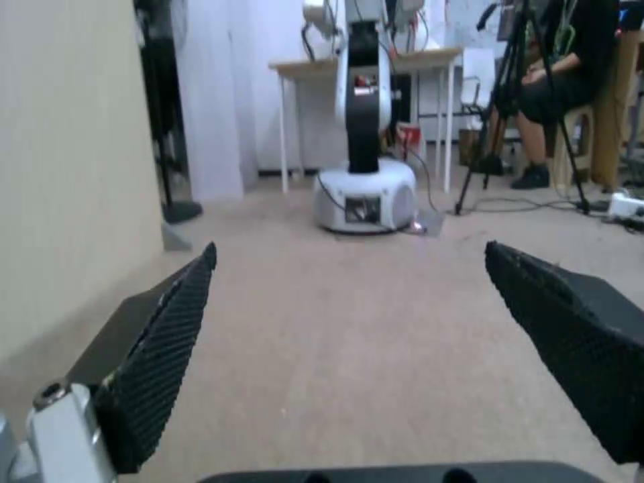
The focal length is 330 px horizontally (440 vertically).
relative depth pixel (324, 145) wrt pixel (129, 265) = 1.3 metres.
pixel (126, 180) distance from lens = 1.2 metres.
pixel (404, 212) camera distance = 1.6 metres.
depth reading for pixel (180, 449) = 0.6 metres.
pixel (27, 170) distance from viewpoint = 0.9 metres.
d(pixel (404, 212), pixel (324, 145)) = 1.2 metres.
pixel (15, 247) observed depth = 0.9 metres.
